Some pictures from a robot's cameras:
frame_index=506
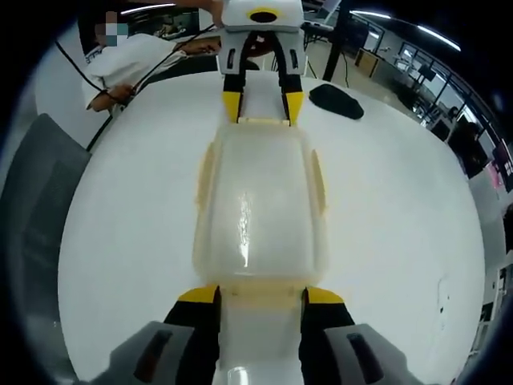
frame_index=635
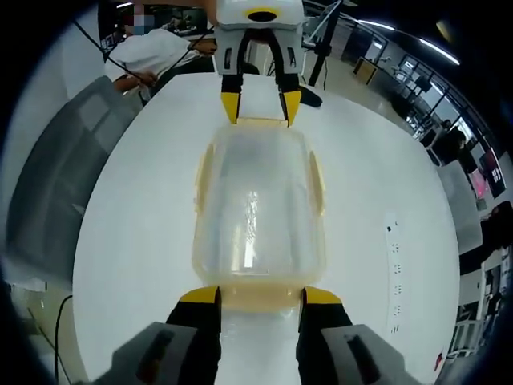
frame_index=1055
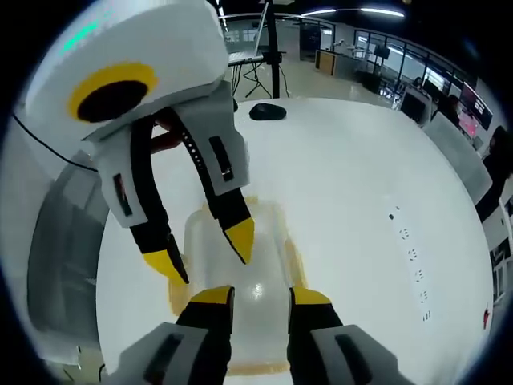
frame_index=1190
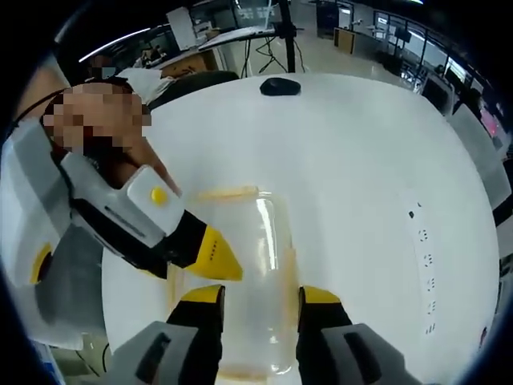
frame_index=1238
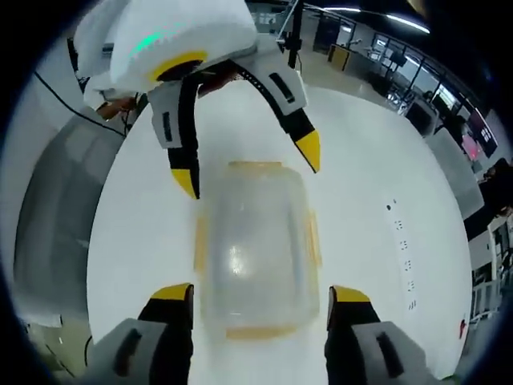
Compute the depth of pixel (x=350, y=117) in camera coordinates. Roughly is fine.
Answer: 16 inches.
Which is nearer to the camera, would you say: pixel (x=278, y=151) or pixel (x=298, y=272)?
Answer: Pixel (x=298, y=272).
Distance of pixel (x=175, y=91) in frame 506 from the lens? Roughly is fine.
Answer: 10 inches.
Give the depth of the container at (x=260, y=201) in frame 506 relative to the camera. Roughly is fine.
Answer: 6 inches.
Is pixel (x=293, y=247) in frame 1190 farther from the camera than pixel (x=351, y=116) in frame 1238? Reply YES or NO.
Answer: NO.
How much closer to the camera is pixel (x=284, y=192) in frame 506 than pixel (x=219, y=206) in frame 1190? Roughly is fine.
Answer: 3 inches.
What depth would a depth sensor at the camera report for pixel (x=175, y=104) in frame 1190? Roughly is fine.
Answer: 17 inches.
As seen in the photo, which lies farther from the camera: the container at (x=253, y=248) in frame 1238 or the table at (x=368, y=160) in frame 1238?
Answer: The table.
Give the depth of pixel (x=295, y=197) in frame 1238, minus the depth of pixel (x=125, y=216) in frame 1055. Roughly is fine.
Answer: 7 inches.
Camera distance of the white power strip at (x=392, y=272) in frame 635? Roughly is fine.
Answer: 9 inches.
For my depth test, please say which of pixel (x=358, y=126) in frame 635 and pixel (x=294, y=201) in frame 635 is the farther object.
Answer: Pixel (x=358, y=126) in frame 635.
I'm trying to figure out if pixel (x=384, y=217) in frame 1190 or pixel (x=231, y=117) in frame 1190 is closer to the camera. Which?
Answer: Pixel (x=384, y=217) in frame 1190.
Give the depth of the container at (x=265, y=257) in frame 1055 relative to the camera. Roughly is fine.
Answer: 9 inches.
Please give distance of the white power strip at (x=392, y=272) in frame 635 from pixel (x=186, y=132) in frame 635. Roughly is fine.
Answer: 19 inches.
